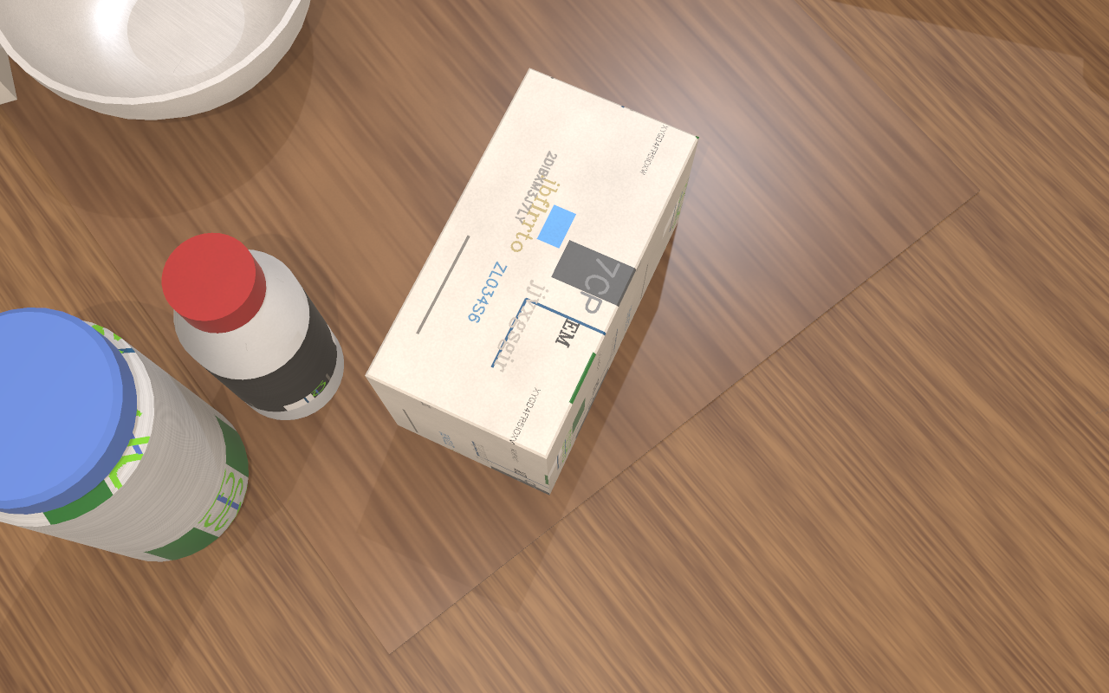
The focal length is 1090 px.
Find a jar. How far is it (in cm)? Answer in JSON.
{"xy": [109, 443], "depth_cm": 31.1}
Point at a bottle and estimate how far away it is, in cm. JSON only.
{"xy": [252, 326], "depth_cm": 36.0}
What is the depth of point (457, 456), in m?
0.438
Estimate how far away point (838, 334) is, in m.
0.453
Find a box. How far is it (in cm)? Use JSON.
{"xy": [535, 280], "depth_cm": 37.8}
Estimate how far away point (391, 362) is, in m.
0.369
